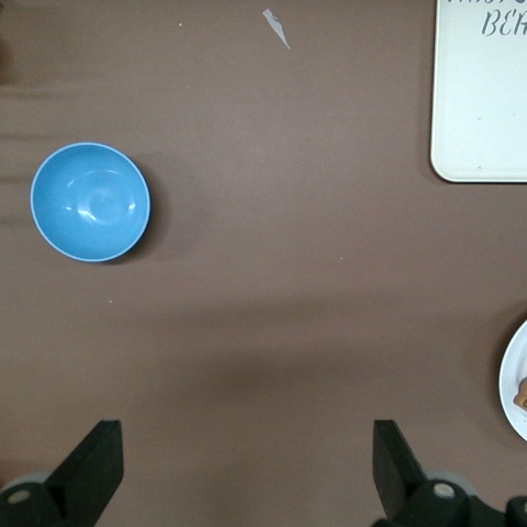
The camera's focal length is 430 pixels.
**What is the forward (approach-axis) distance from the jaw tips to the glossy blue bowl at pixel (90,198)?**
Still 36.3 centimetres.

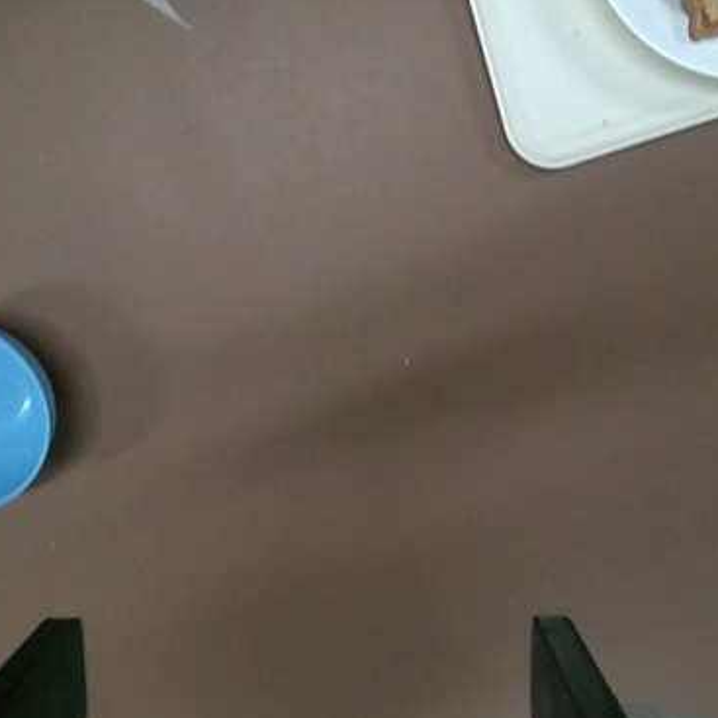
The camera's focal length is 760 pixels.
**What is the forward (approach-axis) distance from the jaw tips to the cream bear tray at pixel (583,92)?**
Still 35.7 centimetres.

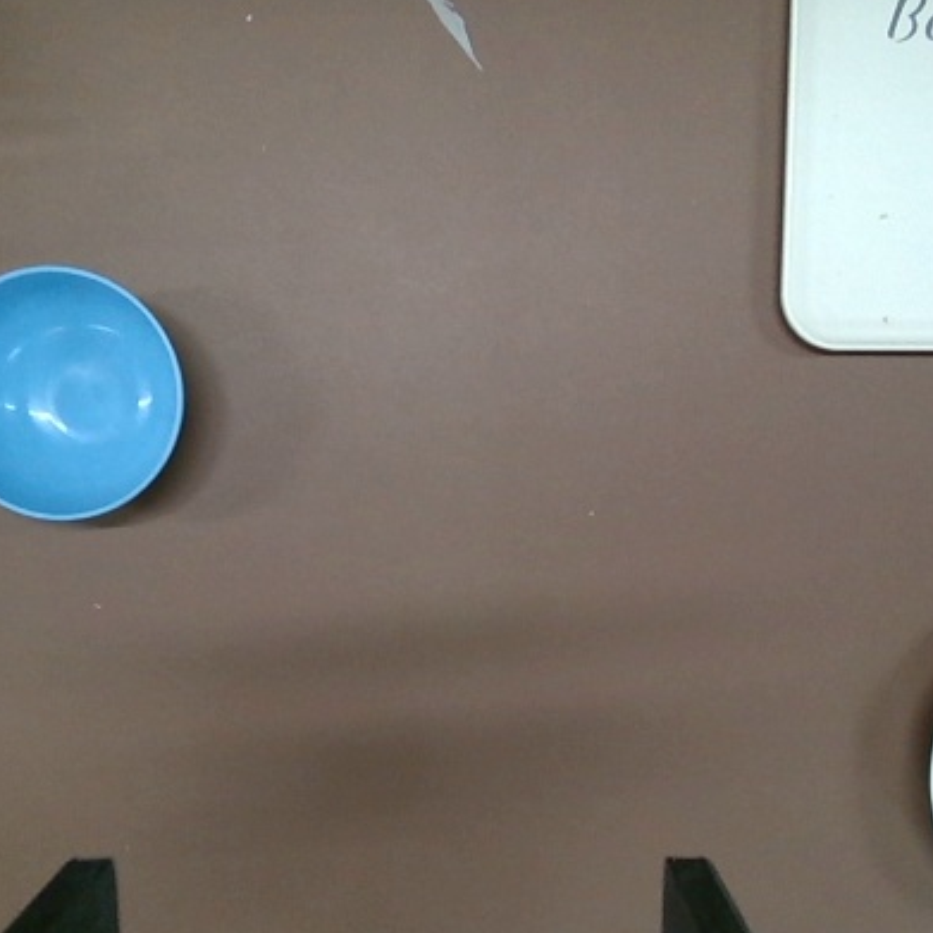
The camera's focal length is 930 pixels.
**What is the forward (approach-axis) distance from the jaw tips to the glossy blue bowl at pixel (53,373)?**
Still 37.2 centimetres.

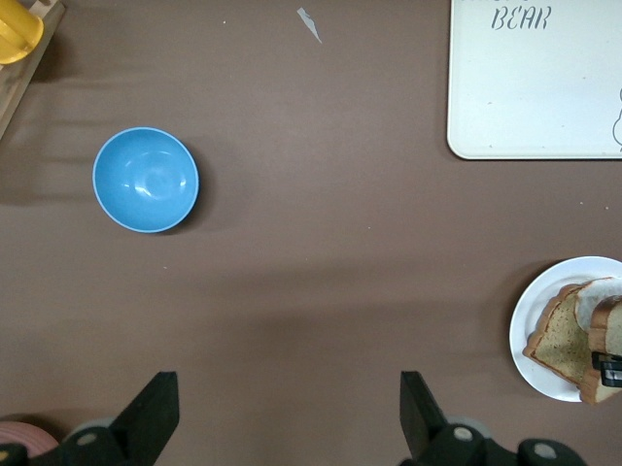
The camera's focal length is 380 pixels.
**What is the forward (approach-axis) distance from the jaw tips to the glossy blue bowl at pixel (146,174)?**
Still 36.3 centimetres.

